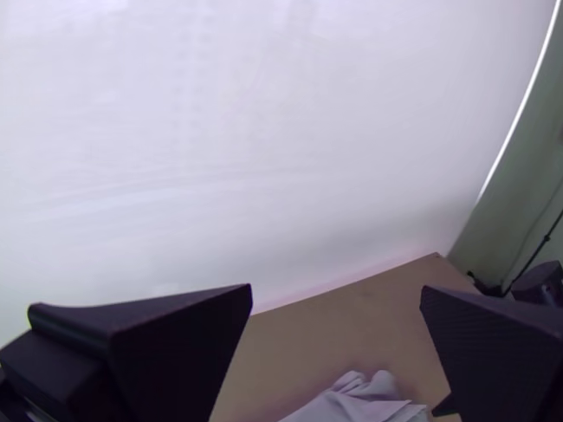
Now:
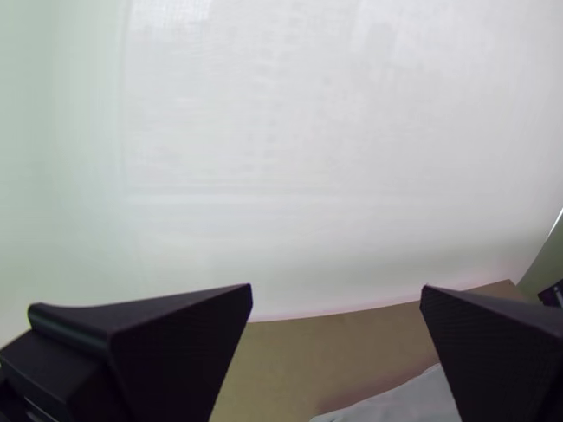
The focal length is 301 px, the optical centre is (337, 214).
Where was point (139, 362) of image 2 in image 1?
on the gripper
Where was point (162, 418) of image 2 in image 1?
on the gripper
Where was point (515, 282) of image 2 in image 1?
[444, 254]
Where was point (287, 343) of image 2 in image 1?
hidden
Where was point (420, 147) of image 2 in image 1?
[289, 113]
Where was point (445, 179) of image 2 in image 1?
[333, 150]
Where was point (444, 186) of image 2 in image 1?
[333, 159]
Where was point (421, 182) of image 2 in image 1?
[299, 157]
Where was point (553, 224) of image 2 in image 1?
[482, 188]
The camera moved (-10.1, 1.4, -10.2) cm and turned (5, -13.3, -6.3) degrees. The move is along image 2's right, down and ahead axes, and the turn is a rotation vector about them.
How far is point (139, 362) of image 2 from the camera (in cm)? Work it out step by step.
In image 1: it moves with the camera, so can't triangulate
Depth by eye ~ 4.5 cm
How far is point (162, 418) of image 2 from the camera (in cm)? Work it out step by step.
In image 1: it moves with the camera, so can't triangulate
Depth by eye ~ 4.8 cm
